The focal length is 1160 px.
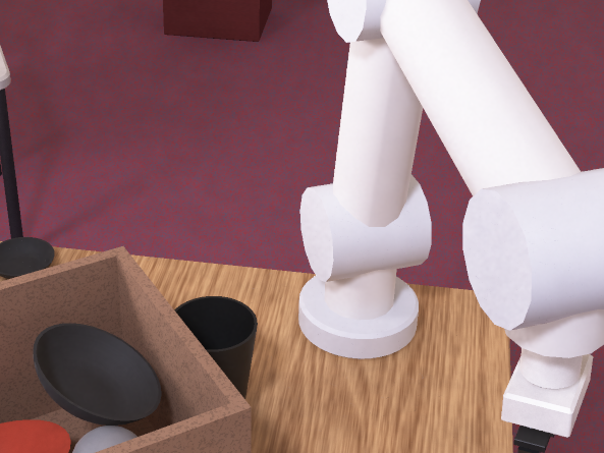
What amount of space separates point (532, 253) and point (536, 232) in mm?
15

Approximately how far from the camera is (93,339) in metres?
1.083

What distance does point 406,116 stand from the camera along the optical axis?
1.099m

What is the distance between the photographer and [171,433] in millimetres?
909

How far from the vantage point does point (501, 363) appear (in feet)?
4.121

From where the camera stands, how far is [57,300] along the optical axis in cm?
109.6

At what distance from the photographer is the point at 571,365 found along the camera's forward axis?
2.839ft

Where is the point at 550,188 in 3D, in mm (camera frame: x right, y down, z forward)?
(171, -26, 805)

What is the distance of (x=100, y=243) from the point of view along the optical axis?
2708 mm

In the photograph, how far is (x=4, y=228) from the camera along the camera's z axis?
274.8 cm

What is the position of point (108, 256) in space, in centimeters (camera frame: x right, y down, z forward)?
(-18.6, 2.8, 110.6)

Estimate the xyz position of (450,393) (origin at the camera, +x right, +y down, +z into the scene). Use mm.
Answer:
(155, 174, 1214)

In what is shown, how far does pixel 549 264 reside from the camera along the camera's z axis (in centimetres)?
77.4
